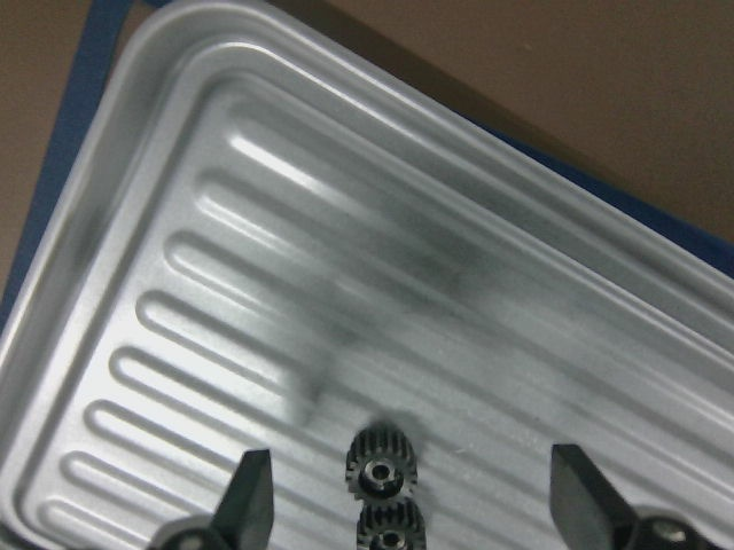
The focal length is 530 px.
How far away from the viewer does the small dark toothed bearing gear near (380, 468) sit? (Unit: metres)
Around 0.161 metres
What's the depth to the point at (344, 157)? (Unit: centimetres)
Around 14.9 centimetres
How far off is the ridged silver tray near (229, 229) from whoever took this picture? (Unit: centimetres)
Around 15.4 centimetres
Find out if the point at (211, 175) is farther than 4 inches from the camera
Yep
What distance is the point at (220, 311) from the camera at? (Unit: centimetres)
Around 15.9 centimetres
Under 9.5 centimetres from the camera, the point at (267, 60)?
Nope
